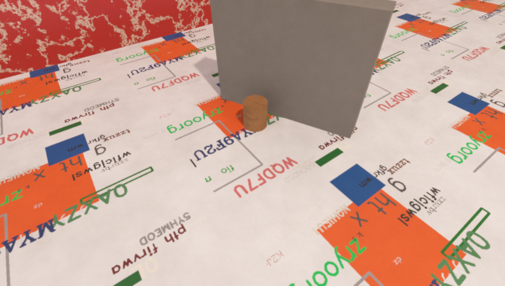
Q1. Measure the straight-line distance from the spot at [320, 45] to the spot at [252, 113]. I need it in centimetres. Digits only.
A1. 11.3

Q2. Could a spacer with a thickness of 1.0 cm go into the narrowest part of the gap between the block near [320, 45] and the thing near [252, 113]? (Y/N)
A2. Y.

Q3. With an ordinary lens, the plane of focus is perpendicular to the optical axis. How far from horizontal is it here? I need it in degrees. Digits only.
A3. 46

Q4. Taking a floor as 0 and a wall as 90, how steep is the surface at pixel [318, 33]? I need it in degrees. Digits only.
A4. 90

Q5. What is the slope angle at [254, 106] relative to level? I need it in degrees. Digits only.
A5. 1

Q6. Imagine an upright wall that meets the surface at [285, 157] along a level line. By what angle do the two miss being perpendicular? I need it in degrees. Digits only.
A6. 0

